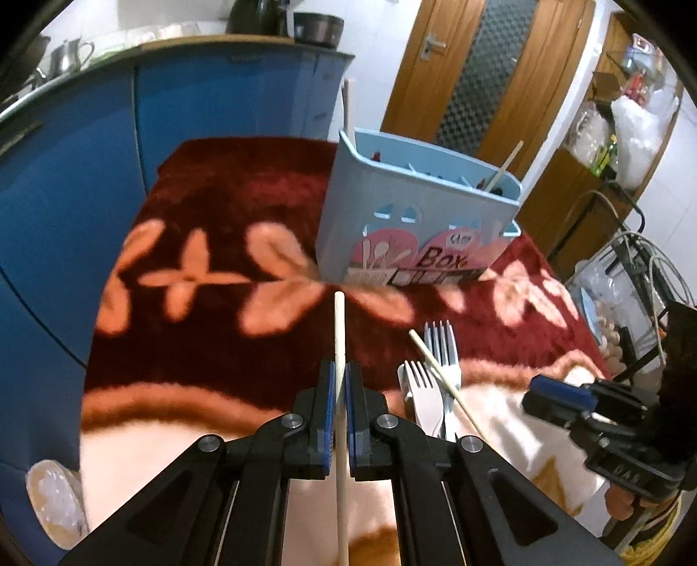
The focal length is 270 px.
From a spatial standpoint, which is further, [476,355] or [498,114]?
[498,114]

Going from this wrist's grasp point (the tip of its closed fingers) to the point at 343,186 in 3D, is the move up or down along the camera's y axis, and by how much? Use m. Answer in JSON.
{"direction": "up", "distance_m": 0.106}

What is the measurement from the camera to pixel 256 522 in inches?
1.60

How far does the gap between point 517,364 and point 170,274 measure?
32.3 cm

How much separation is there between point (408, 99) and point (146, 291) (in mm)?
1498

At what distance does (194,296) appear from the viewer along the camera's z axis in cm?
18.0

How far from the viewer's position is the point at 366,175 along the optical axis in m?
0.144

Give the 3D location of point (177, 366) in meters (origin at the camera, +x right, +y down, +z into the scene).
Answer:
(-0.107, 0.044, 0.147)

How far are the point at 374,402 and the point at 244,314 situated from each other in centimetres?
12.4

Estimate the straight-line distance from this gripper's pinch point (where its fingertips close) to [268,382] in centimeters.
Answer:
5.6

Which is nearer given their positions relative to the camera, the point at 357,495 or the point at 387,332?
the point at 357,495

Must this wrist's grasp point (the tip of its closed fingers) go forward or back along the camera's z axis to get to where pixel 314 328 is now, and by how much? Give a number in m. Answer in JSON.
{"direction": "forward", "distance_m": 0.057}

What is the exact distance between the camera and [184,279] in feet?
0.673

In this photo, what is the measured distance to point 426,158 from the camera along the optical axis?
0.198 m

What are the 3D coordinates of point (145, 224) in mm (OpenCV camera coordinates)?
(-200, -74, 212)

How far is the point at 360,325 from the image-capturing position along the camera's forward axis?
0.196 meters

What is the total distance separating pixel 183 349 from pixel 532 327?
327mm

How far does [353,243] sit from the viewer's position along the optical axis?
0.187 meters

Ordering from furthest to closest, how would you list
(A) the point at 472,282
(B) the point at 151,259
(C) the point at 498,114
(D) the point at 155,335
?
(C) the point at 498,114 → (A) the point at 472,282 → (B) the point at 151,259 → (D) the point at 155,335

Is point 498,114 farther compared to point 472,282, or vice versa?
point 498,114

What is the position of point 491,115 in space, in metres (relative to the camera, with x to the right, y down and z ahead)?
(0.782, -0.960, 1.012)

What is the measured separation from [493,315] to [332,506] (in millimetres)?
220

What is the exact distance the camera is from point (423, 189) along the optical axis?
0.152m

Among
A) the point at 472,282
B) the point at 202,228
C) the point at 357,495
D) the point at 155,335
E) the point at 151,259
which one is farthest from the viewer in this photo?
the point at 472,282

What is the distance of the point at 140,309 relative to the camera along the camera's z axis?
16.2 cm

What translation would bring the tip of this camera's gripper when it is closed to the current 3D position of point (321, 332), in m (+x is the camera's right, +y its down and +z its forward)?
(-0.015, -0.010, 0.056)

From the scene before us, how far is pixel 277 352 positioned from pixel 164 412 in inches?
3.37
